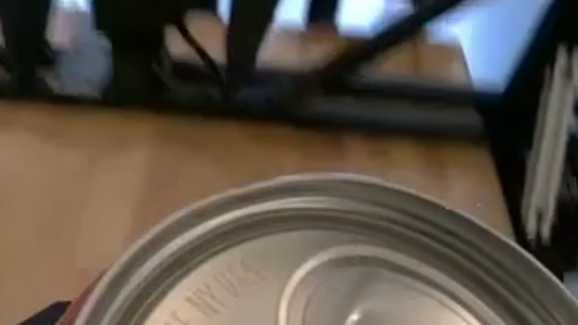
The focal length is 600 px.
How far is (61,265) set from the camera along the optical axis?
17.91 inches

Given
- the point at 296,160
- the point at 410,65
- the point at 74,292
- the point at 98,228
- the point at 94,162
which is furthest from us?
the point at 410,65

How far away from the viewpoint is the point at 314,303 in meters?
0.073

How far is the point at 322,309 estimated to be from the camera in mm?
73

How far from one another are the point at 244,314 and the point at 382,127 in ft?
1.819

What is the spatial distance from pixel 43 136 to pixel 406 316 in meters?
0.541

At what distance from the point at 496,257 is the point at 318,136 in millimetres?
527

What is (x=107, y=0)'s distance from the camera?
0.510 meters

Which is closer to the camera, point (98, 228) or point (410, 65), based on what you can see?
point (98, 228)

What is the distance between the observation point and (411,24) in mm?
538

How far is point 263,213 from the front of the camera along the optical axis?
3.05 inches

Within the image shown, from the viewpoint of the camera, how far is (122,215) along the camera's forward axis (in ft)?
1.639

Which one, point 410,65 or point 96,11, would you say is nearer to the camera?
point 96,11

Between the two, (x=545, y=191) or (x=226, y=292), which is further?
(x=545, y=191)

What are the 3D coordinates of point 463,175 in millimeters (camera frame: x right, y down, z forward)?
(160, 14, 595)

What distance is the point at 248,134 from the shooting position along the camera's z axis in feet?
1.947

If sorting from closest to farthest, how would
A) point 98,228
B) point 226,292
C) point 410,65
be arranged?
point 226,292 → point 98,228 → point 410,65

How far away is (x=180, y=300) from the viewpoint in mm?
70

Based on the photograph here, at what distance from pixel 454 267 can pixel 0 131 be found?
22.05 inches

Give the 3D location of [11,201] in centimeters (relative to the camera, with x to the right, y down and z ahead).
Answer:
(-24.4, 3.3, 49.2)

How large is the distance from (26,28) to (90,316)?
6.30 inches

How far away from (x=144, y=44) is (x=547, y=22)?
34.4 centimetres

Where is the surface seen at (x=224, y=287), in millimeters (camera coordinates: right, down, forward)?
(-8, 15, 72)
